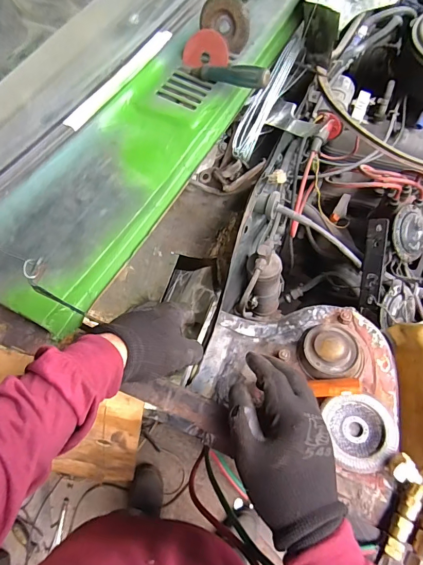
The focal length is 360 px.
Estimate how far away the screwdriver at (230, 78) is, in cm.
53.1
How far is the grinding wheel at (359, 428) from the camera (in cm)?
40.0
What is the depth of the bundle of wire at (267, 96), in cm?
58.6
